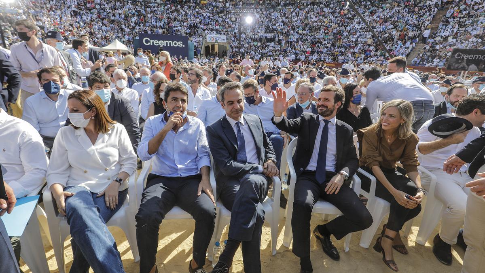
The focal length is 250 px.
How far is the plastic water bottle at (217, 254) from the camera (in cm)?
243.6
